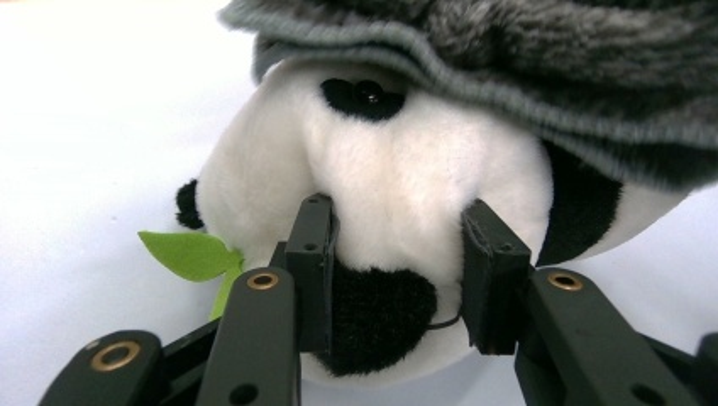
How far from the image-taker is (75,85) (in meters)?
0.211

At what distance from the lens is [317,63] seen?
9.3 cm

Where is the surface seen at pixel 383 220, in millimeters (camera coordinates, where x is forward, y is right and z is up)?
(84, 6, -4)

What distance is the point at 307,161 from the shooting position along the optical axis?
0.090 metres

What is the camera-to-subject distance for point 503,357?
0.609 ft

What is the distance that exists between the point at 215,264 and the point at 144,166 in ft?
0.334

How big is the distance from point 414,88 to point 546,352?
6.3cm

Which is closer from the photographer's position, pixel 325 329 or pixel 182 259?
pixel 325 329

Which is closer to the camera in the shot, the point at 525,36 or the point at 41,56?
the point at 525,36

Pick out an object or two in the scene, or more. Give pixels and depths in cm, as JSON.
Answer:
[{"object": "panda toy", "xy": [398, 195], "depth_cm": 8.3}]

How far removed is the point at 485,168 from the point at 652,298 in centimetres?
24.2

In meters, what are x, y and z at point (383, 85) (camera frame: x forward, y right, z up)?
(0.092, 0.006, 0.029)

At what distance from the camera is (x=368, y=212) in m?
0.085

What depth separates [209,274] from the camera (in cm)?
12.5

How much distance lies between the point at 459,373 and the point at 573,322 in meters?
0.132

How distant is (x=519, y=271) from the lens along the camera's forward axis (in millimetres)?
70

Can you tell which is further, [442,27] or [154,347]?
[442,27]

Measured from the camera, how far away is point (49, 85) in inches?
8.08
